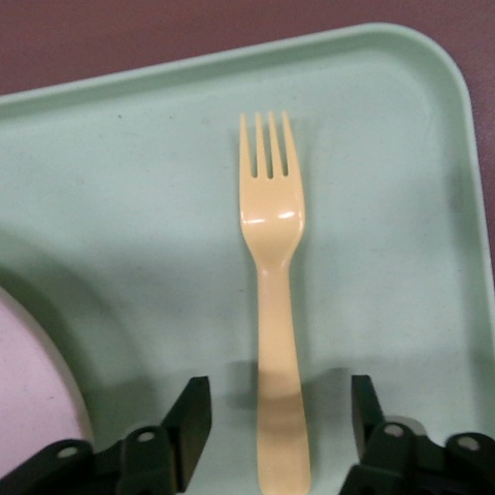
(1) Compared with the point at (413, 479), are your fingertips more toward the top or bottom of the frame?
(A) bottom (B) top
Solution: B
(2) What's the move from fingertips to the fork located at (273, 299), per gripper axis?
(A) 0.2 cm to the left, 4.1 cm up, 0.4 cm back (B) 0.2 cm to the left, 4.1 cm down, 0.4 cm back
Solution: A
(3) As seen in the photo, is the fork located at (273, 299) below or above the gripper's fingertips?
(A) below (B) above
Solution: B
